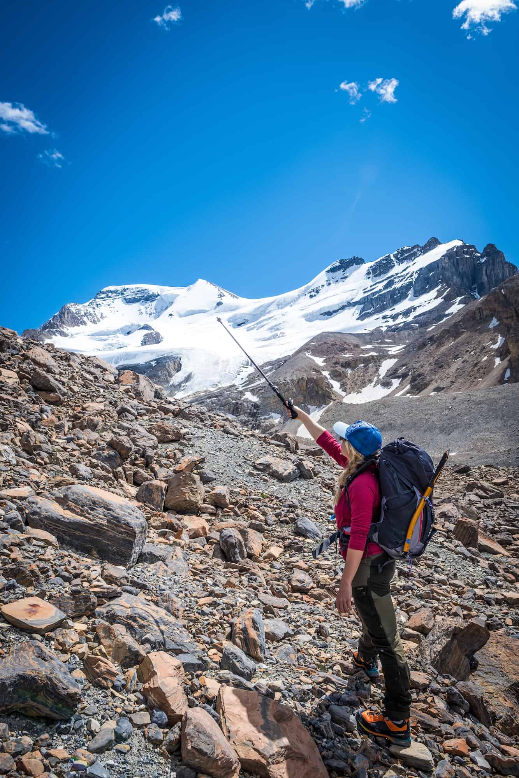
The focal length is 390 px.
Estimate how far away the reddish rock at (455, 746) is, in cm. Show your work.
Endpoints: (442, 747), (468, 747)
Actual size ≈ 24.6 cm
Size in the image = 468 - 442 = 26 px
Distance = focal length · actual size / size in the image = 390 · 24.6 / 26 = 369.0 cm
